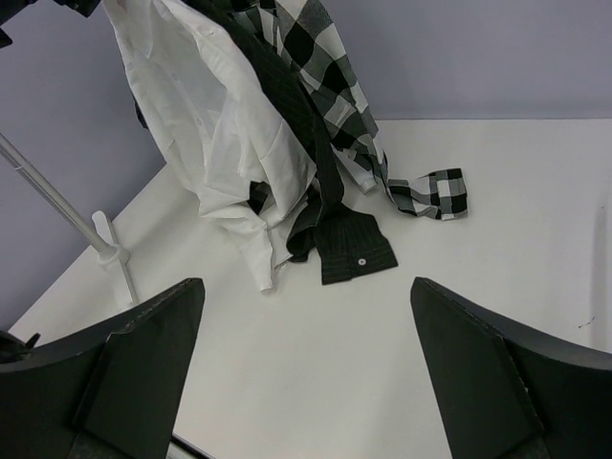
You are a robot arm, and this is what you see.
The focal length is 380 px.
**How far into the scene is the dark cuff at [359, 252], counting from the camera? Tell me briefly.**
Looks like 58.9 centimeters.

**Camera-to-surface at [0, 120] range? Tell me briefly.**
About 71.0 centimeters.

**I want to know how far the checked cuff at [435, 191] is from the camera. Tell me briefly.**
That's 62.3 centimeters.

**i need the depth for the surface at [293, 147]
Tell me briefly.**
It's 54.6 centimeters away.

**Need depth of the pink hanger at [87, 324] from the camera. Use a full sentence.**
This image doesn't seem to have a pink hanger in it.

